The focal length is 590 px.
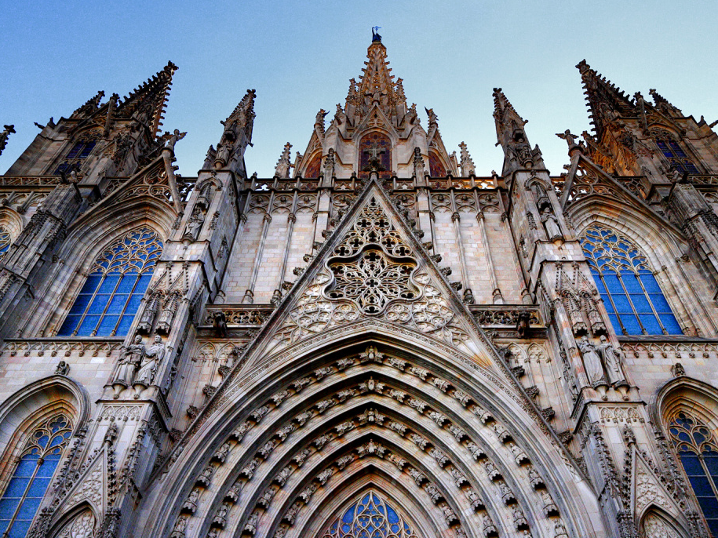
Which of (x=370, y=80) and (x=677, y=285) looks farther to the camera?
(x=370, y=80)

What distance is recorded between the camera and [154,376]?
1137 centimetres

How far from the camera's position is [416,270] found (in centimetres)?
1532

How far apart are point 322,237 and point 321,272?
6.97 feet

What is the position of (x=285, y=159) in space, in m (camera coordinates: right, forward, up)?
(-3.06, 24.93, 4.54)

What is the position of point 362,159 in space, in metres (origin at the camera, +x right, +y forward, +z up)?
(0.14, 25.81, 4.71)

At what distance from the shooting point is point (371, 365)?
13.5m

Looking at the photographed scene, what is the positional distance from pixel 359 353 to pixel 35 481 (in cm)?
716

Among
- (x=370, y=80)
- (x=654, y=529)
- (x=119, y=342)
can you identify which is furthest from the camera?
(x=370, y=80)

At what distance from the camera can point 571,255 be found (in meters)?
14.0

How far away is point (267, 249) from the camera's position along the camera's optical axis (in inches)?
678

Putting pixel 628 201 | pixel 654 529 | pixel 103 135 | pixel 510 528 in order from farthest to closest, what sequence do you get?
pixel 103 135 > pixel 628 201 > pixel 510 528 > pixel 654 529

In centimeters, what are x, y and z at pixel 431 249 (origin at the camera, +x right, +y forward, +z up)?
(205, 1664, 53)

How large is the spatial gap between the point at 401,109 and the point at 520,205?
52.8ft

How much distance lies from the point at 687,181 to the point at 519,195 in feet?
19.6

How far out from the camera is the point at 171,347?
39.3 ft

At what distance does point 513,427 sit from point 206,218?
9252 mm

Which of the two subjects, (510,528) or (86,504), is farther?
(510,528)

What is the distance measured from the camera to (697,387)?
1299 cm

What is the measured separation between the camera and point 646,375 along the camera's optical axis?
13.2 m

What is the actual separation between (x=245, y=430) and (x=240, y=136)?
11.0 m

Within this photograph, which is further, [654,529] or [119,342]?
[119,342]

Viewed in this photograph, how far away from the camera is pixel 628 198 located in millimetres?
18551
